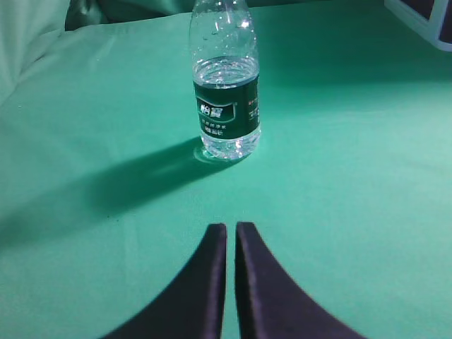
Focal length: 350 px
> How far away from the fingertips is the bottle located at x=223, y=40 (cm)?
roughly 19.9 cm
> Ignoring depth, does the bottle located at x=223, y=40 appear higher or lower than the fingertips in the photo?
higher
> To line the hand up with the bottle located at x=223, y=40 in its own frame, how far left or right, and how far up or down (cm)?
left by 0.5 cm / up by 6.1 cm
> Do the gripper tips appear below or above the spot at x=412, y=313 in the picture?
above
